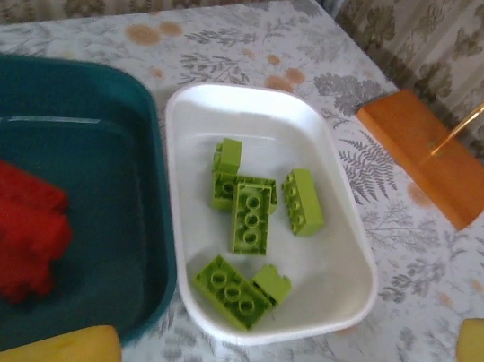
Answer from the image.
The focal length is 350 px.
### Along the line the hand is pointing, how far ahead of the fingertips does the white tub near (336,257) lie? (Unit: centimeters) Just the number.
22.1

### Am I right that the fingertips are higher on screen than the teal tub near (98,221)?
Nope

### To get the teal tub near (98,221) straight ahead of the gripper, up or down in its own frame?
down

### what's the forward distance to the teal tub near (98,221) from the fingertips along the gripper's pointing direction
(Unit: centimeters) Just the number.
19.7

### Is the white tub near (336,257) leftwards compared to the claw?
Nope

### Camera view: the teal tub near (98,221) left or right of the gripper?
left

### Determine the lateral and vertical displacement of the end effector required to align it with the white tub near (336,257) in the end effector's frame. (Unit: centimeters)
right by 5.2; down by 11.7

